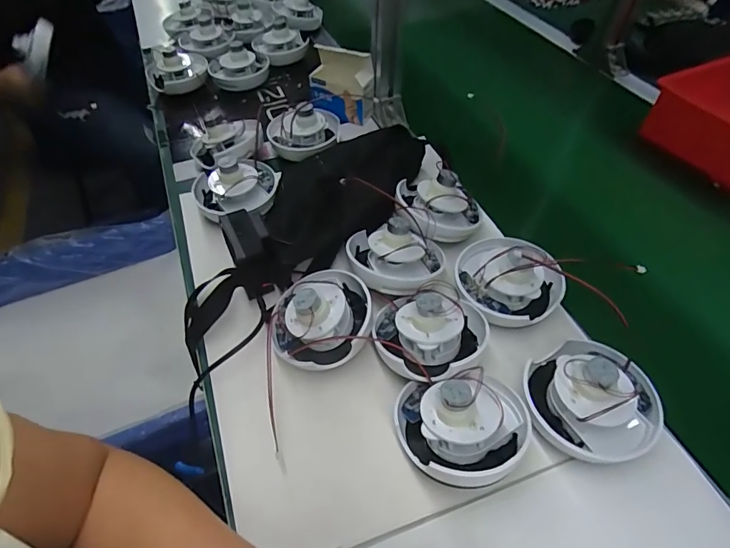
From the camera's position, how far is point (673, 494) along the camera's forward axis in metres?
0.38

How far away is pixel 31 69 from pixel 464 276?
878mm

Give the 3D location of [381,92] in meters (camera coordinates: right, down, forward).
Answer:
(0.023, -0.279, 0.682)

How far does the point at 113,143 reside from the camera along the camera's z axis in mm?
1134

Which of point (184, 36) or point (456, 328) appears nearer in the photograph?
point (456, 328)

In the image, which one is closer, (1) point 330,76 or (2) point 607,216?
(1) point 330,76

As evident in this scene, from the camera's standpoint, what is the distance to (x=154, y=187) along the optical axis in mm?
1252

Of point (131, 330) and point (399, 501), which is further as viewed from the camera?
point (131, 330)

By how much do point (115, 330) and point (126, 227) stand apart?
307 millimetres

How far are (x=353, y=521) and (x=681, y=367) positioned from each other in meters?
0.64

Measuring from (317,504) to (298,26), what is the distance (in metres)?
0.84

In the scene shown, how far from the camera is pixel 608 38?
75.7cm

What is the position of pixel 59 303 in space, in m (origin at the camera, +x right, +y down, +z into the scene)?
(-0.650, 0.063, 0.902)

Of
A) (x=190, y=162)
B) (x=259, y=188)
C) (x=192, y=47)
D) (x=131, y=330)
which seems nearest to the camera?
(x=259, y=188)

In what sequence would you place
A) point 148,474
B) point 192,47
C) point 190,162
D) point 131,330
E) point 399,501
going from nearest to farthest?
point 148,474, point 399,501, point 190,162, point 192,47, point 131,330

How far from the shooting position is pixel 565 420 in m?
0.39

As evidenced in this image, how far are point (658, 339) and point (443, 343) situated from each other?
57.0 cm

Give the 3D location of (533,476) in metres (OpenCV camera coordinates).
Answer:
(0.143, 0.173, 0.386)

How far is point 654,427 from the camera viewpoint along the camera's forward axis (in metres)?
0.38

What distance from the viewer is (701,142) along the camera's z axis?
60.4 cm

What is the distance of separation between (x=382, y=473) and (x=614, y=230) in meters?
0.71

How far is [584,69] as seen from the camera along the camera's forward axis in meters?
0.82

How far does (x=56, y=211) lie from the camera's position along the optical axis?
4.545ft
